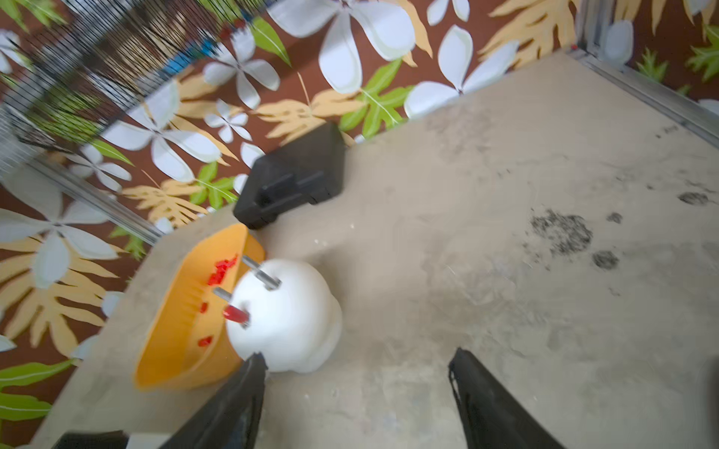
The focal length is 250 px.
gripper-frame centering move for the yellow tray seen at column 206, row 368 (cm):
19.6 left, then 21.1 down
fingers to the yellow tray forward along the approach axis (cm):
14.7
